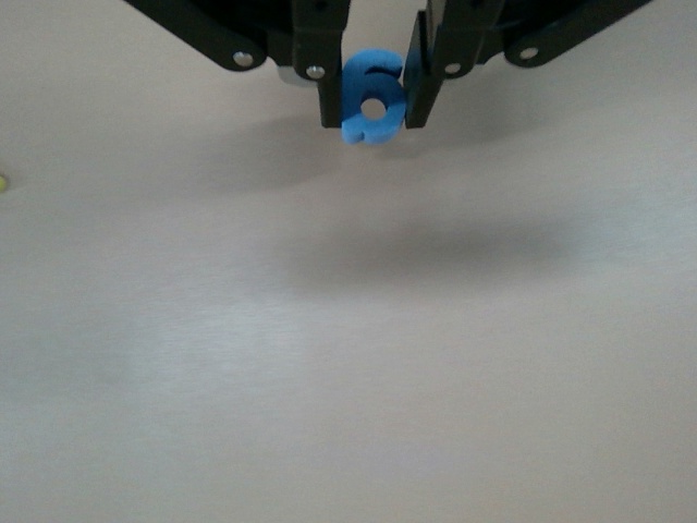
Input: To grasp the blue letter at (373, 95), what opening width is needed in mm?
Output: It measures about 22 mm.
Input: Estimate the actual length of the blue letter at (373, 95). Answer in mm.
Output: My estimate is 32 mm.
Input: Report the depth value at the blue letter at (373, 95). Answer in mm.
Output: Depth: 143 mm.
